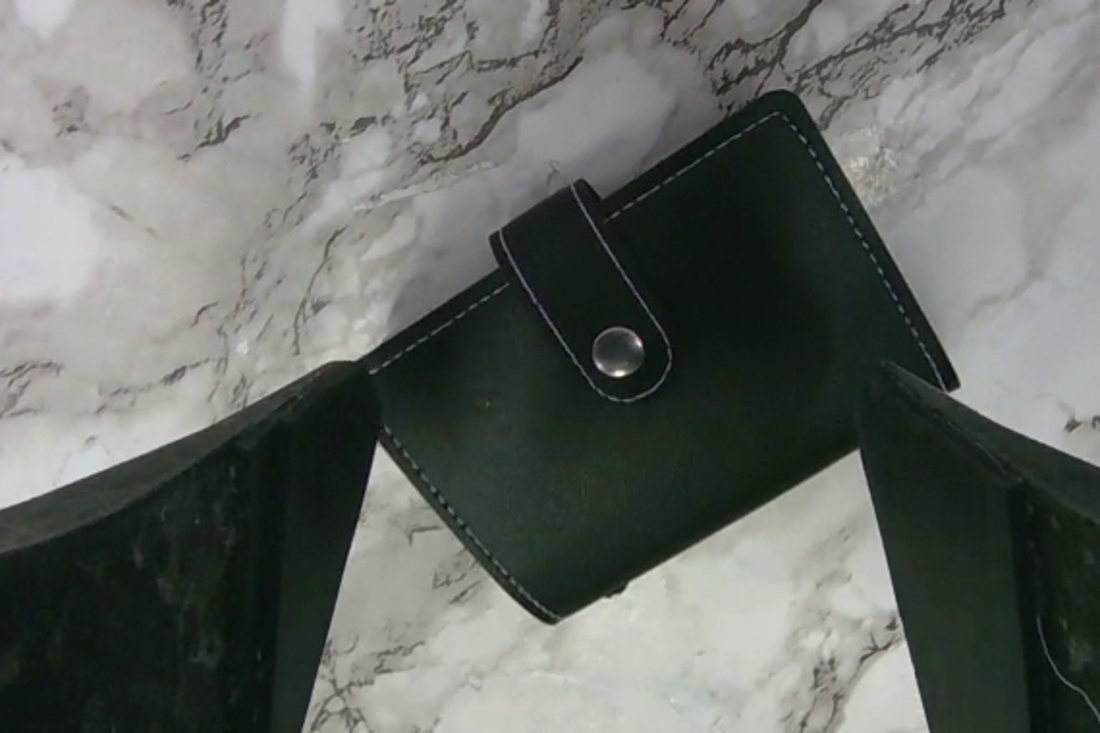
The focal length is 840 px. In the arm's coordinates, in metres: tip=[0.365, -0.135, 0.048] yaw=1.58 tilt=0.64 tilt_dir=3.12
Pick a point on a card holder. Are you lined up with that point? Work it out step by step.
Card holder: pixel (670, 388)
Spot straight below the gripper: (613, 366)
Error right in the image ≈ 0.011 m
Error up in the image ≈ -0.006 m
Image right, in the arm's axes = (cos(yaw), sin(yaw)) = (cos(1.58), sin(1.58)) = (-0.009, 1.000)
Image up, in the arm's axes = (-sin(yaw), cos(yaw)) = (-1.000, -0.009)
Move = error right × image right + error up × image up = 0.011 × (-0.009, 1.000) + (-0.006) × (-1.000, -0.009) = (0.006, 0.011) m
New position = tip + move = (0.365, -0.135) + (0.006, 0.011) = (0.371, -0.124) m
Length of the move = √(0.006² + 0.011²) = 0.013 m
Lined up (within 0.02 m)? 0.013 < 0.02, so yes
